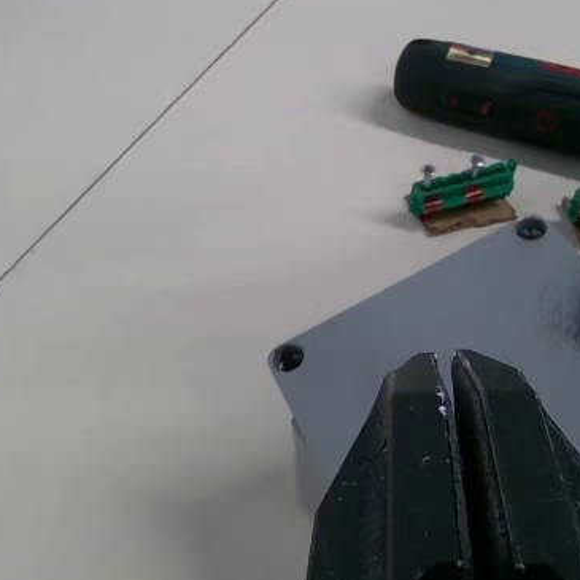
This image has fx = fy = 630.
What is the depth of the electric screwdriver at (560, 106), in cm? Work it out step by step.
True span: about 3.5 cm
Opposite edges: (552, 148), (569, 67)
Apparent span = sqrt((569 - 552)^2 + (148 - 67)^2) = 83 px
Depth = focal length * true span / apparent span = 630 * 3.5 / 83 = 26.6 cm
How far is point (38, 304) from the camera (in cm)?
22.0
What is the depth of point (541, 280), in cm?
14.3
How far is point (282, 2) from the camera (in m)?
0.373
